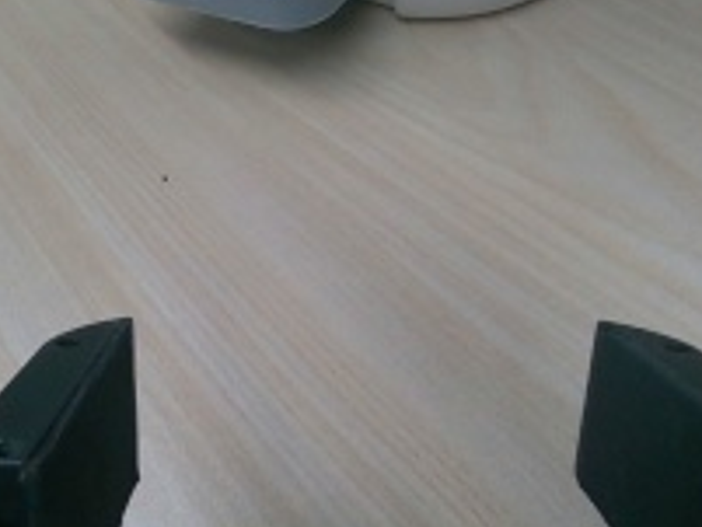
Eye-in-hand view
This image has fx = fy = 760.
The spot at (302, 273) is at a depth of 17.0 cm.
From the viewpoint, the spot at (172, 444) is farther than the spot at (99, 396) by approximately 6.6 cm.
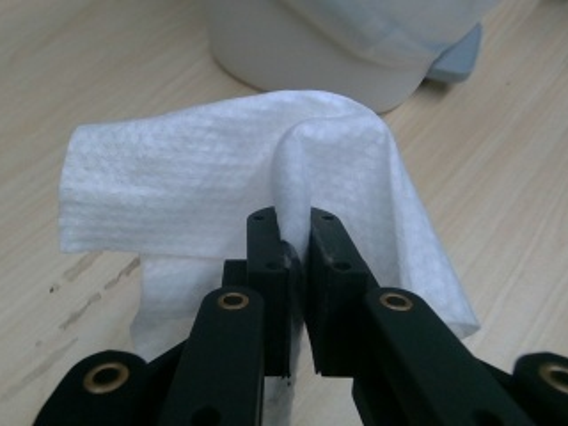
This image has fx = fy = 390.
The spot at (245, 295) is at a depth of 7.2 cm.
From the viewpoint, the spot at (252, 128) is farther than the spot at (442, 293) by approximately 2.7 cm.
